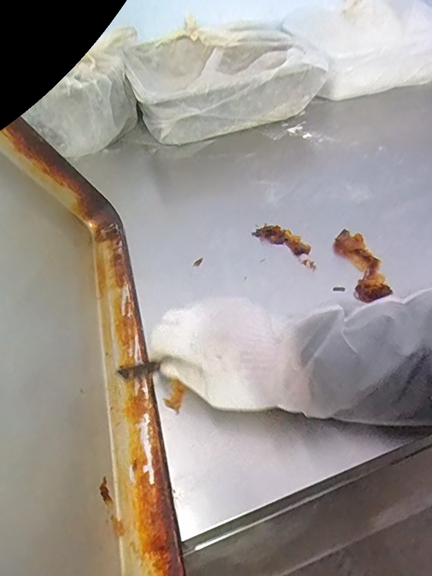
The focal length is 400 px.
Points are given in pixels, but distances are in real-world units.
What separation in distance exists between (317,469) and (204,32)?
81.4cm

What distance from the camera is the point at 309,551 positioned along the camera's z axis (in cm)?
86.6

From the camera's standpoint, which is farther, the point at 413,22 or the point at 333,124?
the point at 413,22

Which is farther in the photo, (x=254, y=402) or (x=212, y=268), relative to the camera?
(x=212, y=268)

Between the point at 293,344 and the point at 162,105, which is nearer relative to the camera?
the point at 293,344

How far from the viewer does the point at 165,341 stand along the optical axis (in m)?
0.348

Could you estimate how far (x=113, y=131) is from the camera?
70.7 centimetres

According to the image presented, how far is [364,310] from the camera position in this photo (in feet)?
1.115

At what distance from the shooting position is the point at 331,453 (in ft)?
1.229

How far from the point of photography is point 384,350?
0.308m

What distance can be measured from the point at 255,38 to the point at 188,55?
13.8cm

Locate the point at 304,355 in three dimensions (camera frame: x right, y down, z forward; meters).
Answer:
(0.072, 0.055, 0.323)

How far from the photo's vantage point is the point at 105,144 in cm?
71.5

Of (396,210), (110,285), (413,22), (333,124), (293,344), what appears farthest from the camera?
(413,22)

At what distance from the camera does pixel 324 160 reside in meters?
0.649

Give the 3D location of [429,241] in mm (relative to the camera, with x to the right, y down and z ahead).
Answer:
(280, -61, 523)

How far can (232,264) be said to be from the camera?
1.647 ft

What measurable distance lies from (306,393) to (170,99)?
0.506 metres

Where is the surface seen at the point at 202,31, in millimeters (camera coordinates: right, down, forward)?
(-26, -515, 796)

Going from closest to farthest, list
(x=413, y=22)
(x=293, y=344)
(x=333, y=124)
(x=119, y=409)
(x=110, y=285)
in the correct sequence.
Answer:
(x=293, y=344)
(x=119, y=409)
(x=110, y=285)
(x=333, y=124)
(x=413, y=22)

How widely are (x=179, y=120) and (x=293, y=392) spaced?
51.2 cm

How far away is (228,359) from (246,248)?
220 millimetres

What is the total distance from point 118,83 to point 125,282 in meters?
0.399
